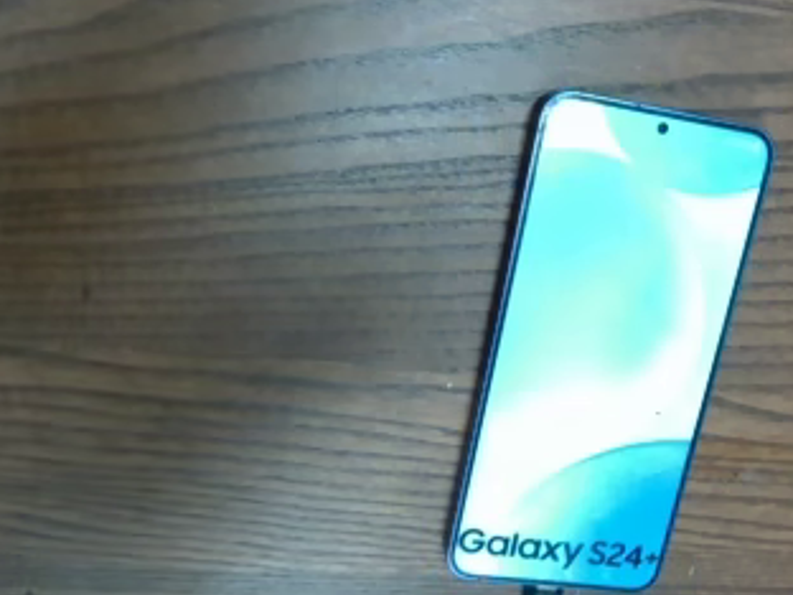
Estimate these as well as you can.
Q1. The phone width? No need to be exact.
A1. Probably around 0.07m.

Q2. What's the physical length of the phone? No need to be exact.
A2. Around 0.16m long.

Q3. Give me the range from the camera to the phone. No need to be exact.
A3. Depth: 0.25m.

